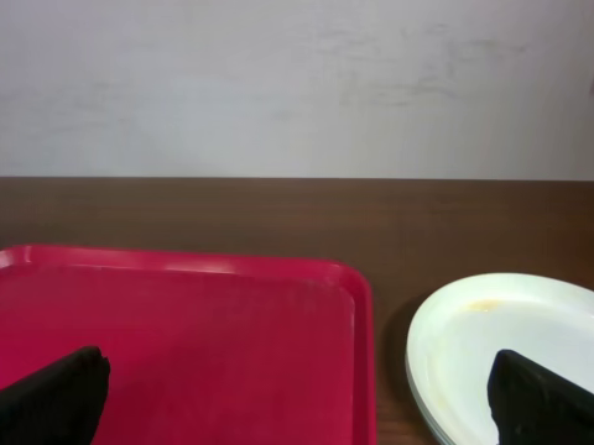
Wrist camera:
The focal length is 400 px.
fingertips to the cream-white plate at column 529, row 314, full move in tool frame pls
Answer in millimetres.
191 right, then 136 down, then 197 forward
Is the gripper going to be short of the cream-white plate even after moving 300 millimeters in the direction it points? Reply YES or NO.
NO
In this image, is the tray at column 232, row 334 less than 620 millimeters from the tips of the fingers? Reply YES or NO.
YES
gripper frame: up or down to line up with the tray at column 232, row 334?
down
